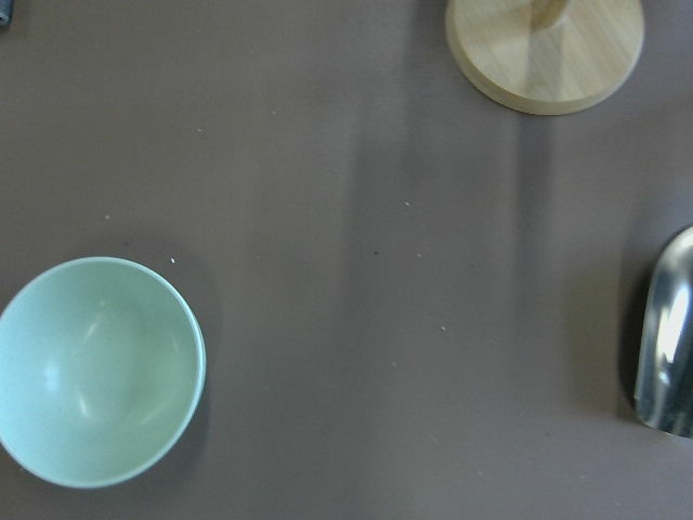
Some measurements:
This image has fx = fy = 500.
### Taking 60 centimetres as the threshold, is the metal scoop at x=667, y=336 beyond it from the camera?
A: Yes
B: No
B

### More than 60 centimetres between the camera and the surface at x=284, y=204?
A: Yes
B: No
B

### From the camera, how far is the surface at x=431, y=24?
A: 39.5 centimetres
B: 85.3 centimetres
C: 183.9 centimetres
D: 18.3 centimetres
A

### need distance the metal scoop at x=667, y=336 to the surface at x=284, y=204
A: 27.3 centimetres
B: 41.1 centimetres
A

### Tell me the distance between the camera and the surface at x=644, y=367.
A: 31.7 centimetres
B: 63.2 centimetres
A

